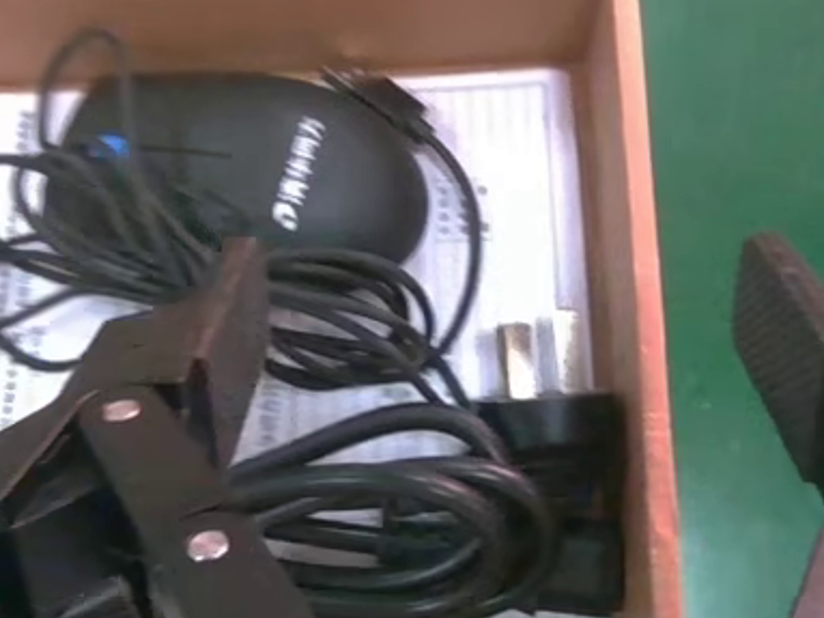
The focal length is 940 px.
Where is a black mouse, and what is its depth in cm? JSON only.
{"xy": [289, 162], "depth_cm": 22.4}
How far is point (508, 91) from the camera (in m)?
0.258
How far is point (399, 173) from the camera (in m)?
0.231
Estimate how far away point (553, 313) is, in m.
0.238
